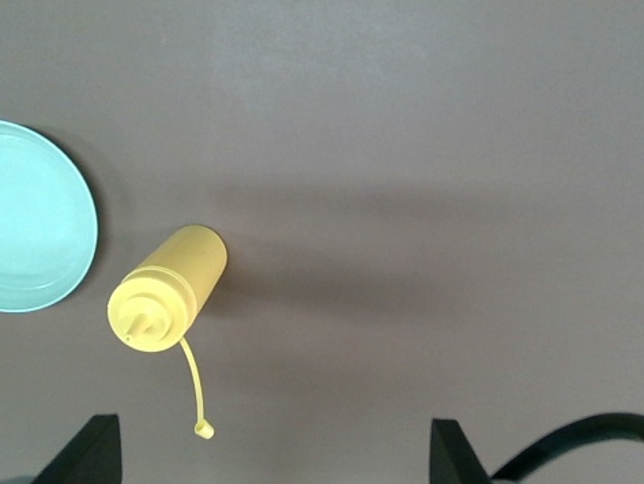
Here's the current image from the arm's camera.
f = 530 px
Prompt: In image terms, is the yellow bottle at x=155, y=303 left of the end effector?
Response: yes

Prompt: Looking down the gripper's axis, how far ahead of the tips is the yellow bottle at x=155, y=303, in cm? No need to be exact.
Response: 22 cm

